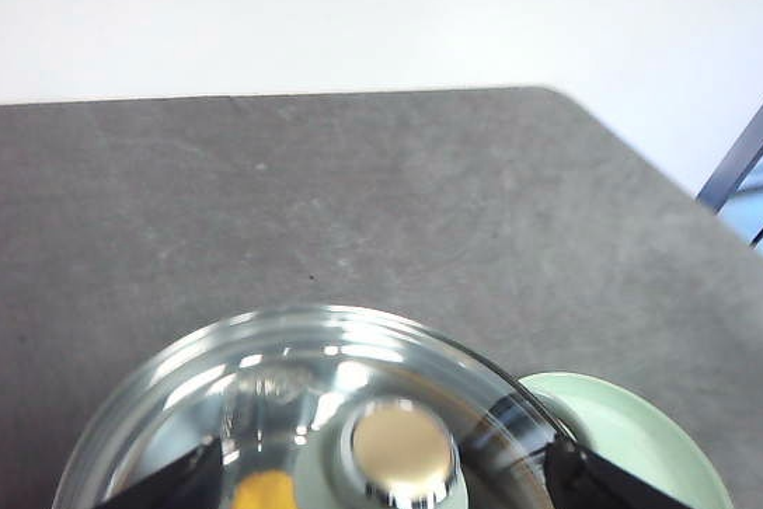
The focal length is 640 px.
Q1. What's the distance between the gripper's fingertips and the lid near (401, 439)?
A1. Looks like 103mm.

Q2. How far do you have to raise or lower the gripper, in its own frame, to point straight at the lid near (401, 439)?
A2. Move 49mm down.

